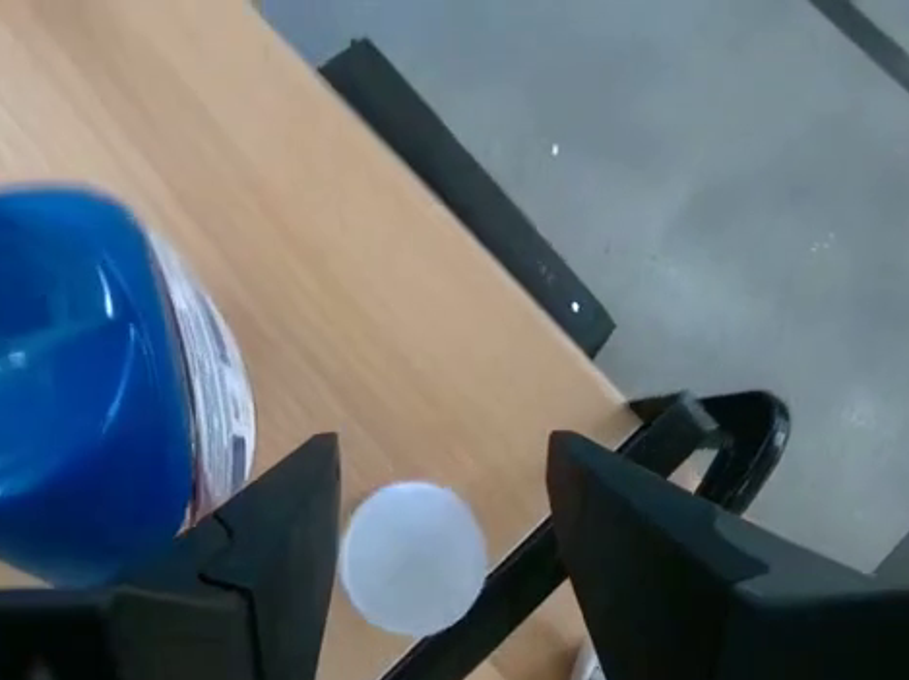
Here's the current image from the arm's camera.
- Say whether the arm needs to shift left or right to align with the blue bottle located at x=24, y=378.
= left
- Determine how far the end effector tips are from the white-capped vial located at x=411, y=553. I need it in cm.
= 1.8
